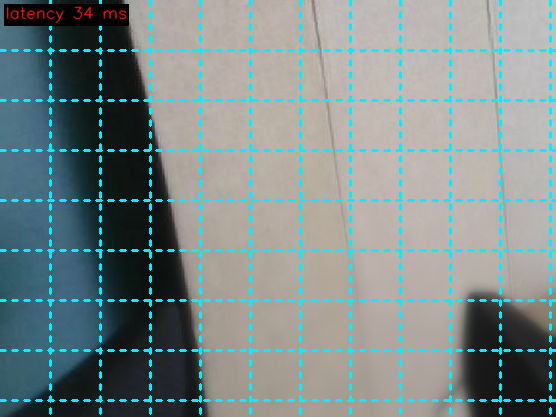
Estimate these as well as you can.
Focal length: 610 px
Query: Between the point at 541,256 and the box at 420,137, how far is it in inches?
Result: 8.1 inches
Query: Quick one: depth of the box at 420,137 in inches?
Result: 11.3 inches
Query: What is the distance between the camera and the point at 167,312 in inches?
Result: 4.4 inches
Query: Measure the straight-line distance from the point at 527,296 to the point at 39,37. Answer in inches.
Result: 14.5 inches
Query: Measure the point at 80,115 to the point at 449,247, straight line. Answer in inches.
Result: 8.8 inches
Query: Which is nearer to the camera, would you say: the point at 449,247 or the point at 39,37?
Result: the point at 39,37
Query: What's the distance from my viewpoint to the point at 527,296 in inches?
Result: 16.4 inches
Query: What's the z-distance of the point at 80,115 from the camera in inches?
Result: 6.1 inches
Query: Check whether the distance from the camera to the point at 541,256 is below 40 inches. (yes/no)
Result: yes
